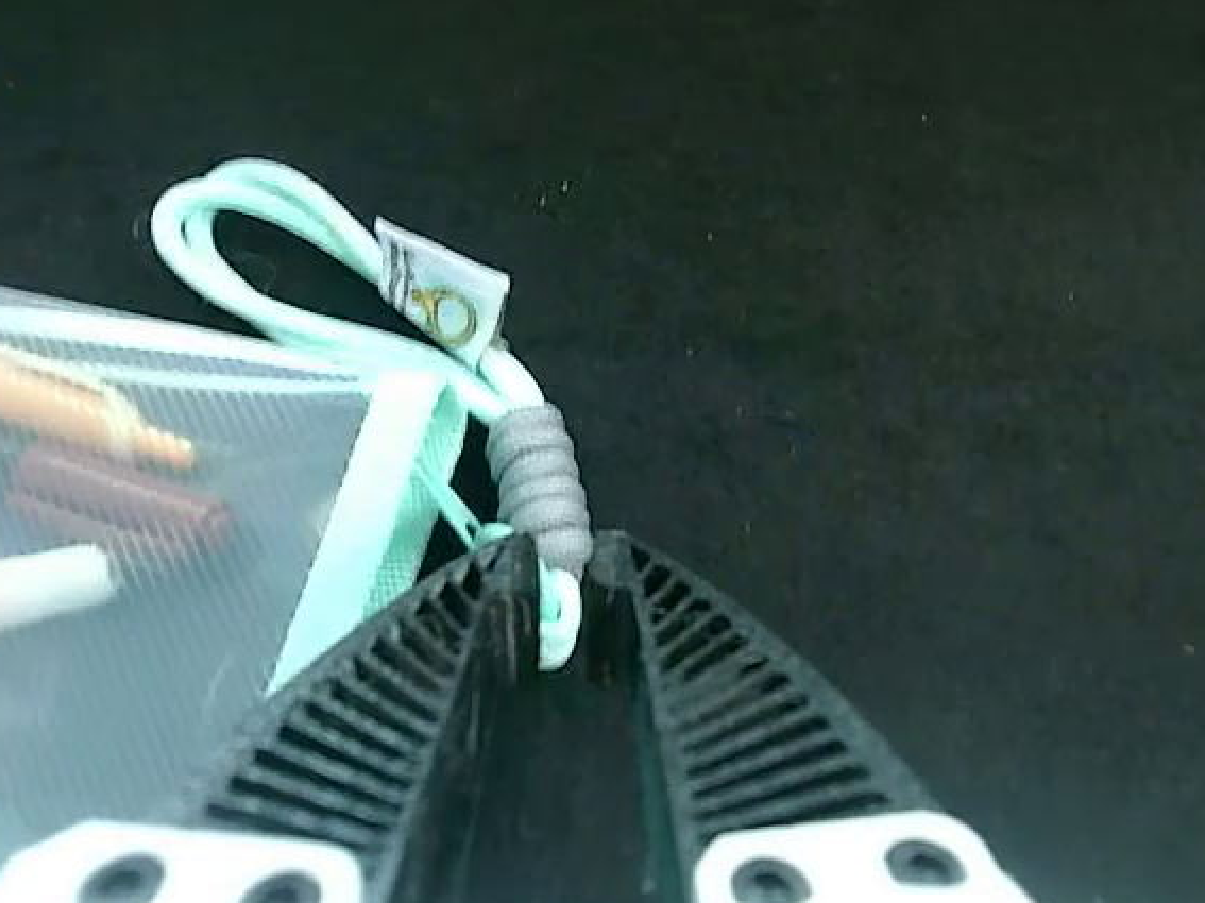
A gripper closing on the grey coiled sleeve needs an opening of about 1.5 centimeters.
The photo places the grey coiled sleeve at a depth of 16.5 centimeters.
